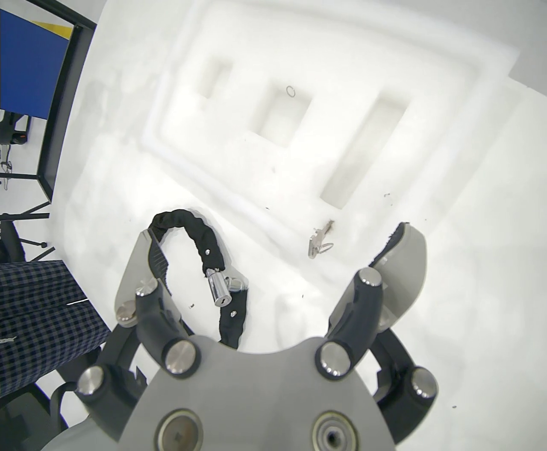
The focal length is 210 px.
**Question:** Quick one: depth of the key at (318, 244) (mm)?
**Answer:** 175 mm

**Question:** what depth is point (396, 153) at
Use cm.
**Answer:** 15.2 cm

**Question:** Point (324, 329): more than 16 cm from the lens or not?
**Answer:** yes

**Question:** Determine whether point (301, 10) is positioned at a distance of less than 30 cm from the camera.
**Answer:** yes

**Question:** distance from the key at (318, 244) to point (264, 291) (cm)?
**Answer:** 11.0 cm

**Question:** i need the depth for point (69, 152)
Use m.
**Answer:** 0.418 m

